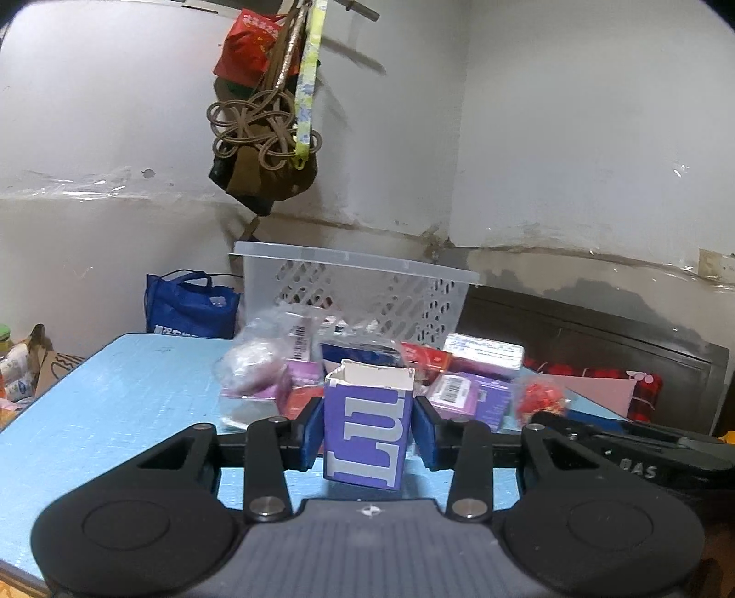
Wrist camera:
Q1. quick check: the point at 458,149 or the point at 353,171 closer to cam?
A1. The point at 353,171

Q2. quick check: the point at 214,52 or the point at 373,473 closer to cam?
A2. The point at 373,473

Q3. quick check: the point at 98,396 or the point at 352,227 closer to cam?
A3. The point at 98,396

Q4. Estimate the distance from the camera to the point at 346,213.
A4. 116.6 cm

